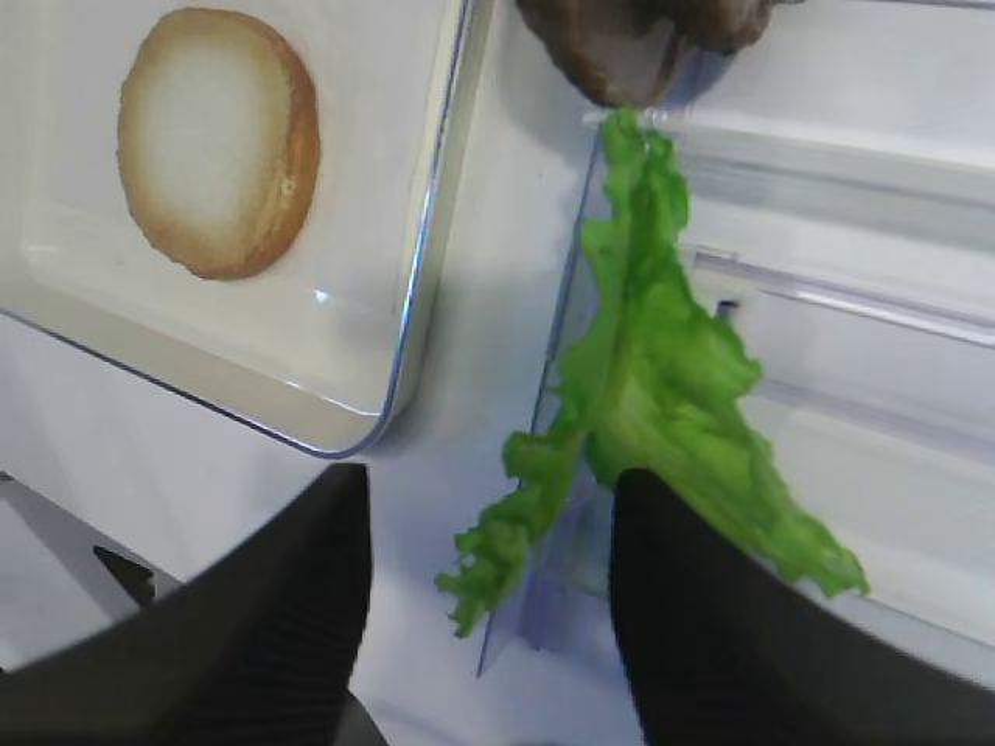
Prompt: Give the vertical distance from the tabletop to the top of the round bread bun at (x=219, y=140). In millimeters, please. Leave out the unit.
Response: 21

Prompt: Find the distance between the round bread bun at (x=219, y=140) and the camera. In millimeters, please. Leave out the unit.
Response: 273

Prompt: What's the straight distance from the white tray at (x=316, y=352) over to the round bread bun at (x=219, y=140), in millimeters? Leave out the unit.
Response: 83

